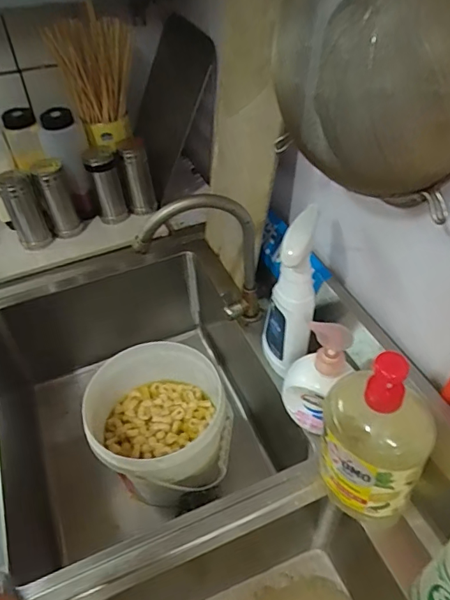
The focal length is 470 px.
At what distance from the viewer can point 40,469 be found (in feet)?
3.89

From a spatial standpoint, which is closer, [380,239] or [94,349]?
[380,239]

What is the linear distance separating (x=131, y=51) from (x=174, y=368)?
212.8 cm

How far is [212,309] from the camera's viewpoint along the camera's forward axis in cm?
131.4

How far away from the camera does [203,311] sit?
1323mm

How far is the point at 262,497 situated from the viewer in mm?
626

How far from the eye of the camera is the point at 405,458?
17.97 inches

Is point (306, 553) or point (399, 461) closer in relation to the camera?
point (399, 461)

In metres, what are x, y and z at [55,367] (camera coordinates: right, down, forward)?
(-0.490, 0.196, 1.349)

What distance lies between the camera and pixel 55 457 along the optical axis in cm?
117.7

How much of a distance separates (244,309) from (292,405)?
10.57 inches

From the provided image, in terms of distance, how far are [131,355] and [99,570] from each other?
17.11 inches

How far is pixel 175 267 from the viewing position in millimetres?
1211

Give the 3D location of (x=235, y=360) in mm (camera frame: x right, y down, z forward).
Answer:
(28, 156, 1195)

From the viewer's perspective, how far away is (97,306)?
1.24 meters

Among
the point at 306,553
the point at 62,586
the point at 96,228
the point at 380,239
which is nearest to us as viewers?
the point at 62,586

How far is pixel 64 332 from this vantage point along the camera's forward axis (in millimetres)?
1266

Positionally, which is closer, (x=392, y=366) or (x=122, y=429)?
(x=392, y=366)

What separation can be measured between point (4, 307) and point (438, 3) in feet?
3.41

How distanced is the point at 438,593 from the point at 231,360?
782mm

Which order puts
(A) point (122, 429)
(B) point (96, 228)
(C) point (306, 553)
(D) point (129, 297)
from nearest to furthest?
(C) point (306, 553), (A) point (122, 429), (D) point (129, 297), (B) point (96, 228)

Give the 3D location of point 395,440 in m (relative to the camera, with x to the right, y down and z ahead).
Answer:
(0.169, 0.139, 0.464)

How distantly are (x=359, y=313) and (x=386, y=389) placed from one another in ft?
1.08
